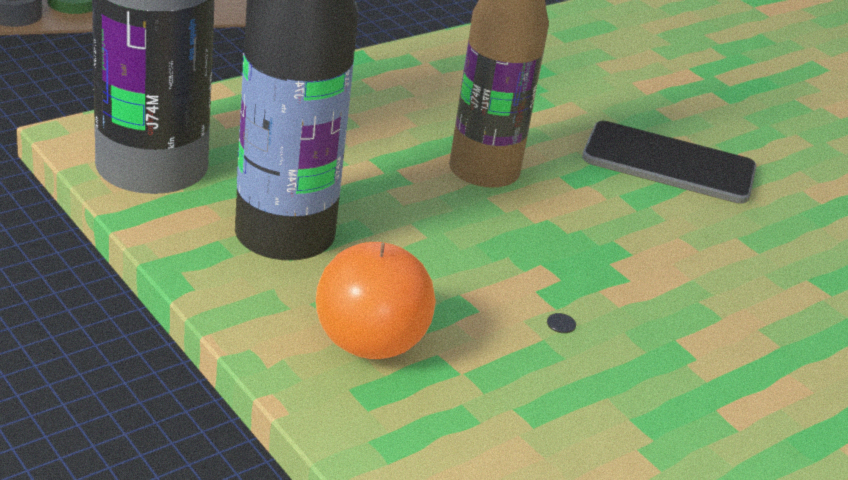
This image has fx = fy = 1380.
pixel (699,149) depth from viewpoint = 120.2 centimeters
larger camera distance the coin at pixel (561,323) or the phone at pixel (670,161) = the phone
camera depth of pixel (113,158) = 104.9 centimeters
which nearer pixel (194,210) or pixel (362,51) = pixel (194,210)
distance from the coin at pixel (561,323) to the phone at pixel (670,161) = 25.6 centimeters
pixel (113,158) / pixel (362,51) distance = 32.1 centimeters
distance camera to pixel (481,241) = 106.2 centimeters
